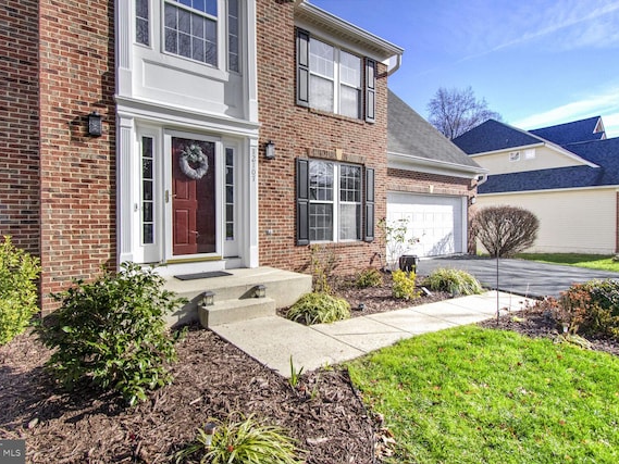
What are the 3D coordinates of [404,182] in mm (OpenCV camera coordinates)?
(2798, -1491, 10553)

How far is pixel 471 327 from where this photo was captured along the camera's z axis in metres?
4.93

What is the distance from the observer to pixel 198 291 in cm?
473

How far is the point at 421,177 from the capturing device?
11.1 meters

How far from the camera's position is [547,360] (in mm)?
3886

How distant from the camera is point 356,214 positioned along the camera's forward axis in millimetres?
8637

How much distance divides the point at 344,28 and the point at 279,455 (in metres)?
8.34

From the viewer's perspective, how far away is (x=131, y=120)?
5093 mm

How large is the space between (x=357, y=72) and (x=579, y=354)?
726cm

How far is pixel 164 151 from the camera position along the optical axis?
5519mm

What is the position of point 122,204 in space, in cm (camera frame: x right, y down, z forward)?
(-272, -40, 502)

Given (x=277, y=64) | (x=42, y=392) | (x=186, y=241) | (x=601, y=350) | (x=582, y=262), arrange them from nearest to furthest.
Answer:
(x=42, y=392)
(x=601, y=350)
(x=186, y=241)
(x=277, y=64)
(x=582, y=262)

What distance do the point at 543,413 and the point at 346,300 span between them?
3.62m

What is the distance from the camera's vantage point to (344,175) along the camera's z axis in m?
8.35

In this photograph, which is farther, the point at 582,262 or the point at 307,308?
the point at 582,262

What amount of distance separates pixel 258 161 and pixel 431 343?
4310mm

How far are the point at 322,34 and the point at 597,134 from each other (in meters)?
25.9

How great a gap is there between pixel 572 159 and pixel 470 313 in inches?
694

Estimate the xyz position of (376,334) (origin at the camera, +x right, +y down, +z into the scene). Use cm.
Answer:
(86, 132, 457)

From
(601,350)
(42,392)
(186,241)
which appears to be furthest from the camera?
(186,241)

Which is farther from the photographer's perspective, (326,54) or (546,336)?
(326,54)

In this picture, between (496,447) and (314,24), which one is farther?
(314,24)

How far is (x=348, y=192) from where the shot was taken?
8473 millimetres
